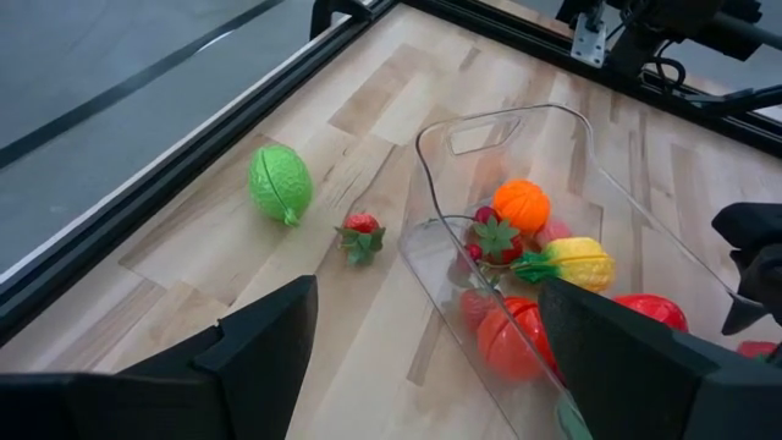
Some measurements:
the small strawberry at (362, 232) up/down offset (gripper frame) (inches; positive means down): 2.2
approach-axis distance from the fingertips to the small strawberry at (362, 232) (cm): 18.9
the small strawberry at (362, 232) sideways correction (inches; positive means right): -1.4
